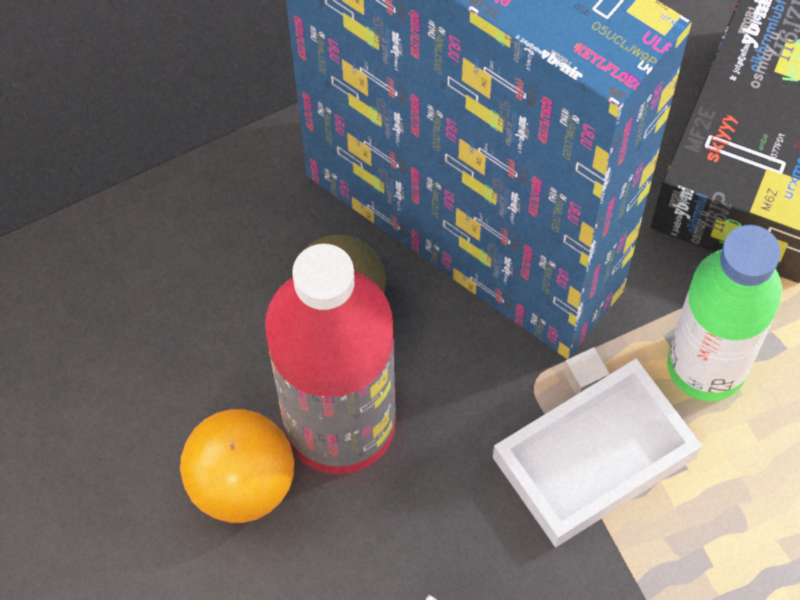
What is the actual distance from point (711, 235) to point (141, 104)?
1.603 feet

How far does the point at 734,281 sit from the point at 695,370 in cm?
10.8

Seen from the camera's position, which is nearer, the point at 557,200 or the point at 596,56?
the point at 596,56

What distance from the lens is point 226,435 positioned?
101.5 centimetres

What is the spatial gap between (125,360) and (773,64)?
1.441 feet

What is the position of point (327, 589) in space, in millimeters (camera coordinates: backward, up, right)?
(-1038, -168, -42)

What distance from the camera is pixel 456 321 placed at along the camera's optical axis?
1107 mm

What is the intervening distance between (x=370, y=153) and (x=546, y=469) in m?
0.21

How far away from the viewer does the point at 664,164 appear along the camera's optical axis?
1.15m

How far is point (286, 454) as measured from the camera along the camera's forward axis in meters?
1.03

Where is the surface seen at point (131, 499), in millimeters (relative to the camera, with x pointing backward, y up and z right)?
(-1062, -118, -159)

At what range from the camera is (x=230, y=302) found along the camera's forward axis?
3.655ft

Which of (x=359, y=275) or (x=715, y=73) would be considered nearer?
(x=359, y=275)

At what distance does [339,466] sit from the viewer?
1.05 m

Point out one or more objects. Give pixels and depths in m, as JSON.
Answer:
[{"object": "box", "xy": [495, 138], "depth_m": 0.928}, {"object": "bottle", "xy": [333, 362], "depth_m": 0.924}]

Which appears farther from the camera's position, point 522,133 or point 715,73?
point 715,73

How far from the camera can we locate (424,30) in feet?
2.91

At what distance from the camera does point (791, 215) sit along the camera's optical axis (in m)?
1.06
